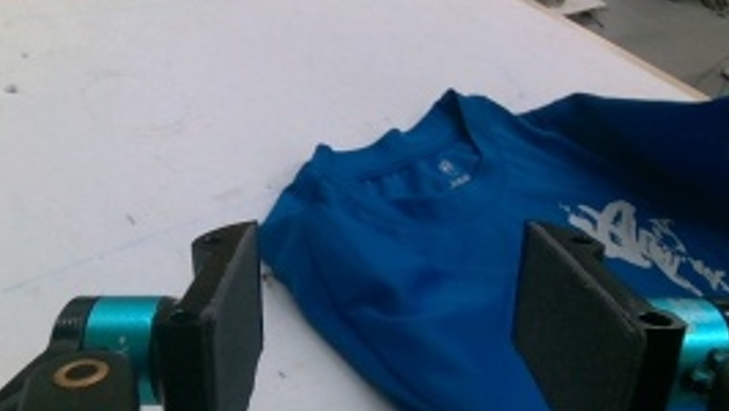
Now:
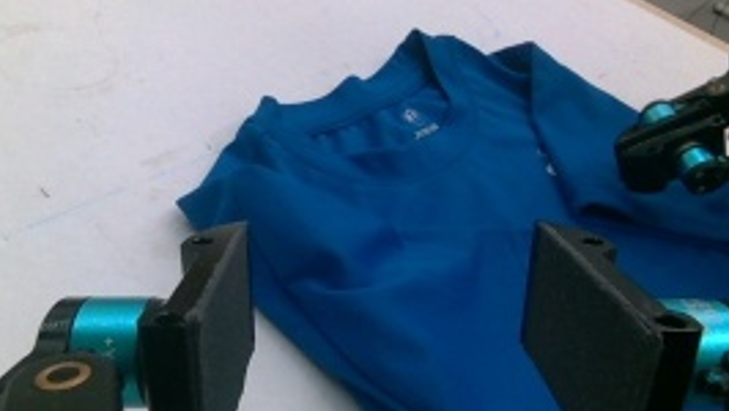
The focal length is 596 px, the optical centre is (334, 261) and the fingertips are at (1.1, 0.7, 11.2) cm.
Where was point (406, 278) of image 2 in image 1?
[448, 309]
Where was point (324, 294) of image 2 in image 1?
[378, 319]
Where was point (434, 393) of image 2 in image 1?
[474, 408]
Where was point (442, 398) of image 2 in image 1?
out of view
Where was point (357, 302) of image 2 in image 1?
[407, 328]
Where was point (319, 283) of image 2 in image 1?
[373, 310]
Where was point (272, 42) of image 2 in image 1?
[322, 95]
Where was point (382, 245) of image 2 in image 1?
[425, 280]
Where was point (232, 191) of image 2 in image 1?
[301, 228]
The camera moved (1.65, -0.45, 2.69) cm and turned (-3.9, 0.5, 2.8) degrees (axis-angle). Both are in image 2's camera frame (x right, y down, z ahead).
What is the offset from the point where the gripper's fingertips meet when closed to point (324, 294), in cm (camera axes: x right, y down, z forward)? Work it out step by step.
Match in image 1: (378, 319)
Lens distortion: small
Corrected for the turn = (378, 319) rotated by (3.9, -0.5, -2.8) degrees = (374, 276)
Parallax in x = 374 - 324 = 50 px
Pixels from centre = 374 - 334 = 40 px
Depth = (focal length * move right - pixels from centre * move ahead) / parallax = (596 * 1.65 - 40 * 2.69) / 50 = (983.4 - 107.6) / 50 = 875.8 / 50 = 17.5 cm
Right of the camera = (x - centre x) * depth / focal length = (324 - 334) * 17.5 / 596 = -0.3 cm
Down from the camera = (y - centre y) * depth / focal length = (294 - 261) * 17.5 / 596 = 1.0 cm
Offset = (right, down, depth) - fingertips = (-0.3, 1.0, 17.5) - (1.1, 0.7, 11.2) = (-1.4, 0.3, 6.3) cm
Would the fingertips close on that exact spot? no
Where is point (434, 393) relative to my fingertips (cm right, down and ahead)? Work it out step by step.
Match in image 1: (474, 408)
Lens distortion: small
Corrected for the turn = (474, 408) rotated by (3.9, -0.5, -2.8) degrees = (473, 359)
Parallax in x = 473 - 434 = 39 px
Pixels from centre = 473 - 334 = 139 px
Depth = (focal length * move right - pixels from centre * move ahead) / parallax = (596 * 1.65 - 139 * 2.69) / 39 = (983.4 - 373.91) / 39 = 609.49 / 39 = 15.6 cm
Right of the camera = (x - centre x) * depth / focal length = (434 - 334) * 15.6 / 596 = 2.6 cm
Down from the camera = (y - centre y) * depth / focal length = (393 - 261) * 15.6 / 596 = 3.5 cm
Offset = (right, down, depth) - fingertips = (2.6, 3.5, 15.6) - (1.1, 0.7, 11.2) = (1.5, 2.8, 4.4) cm
Would the fingertips close on that exact spot? no
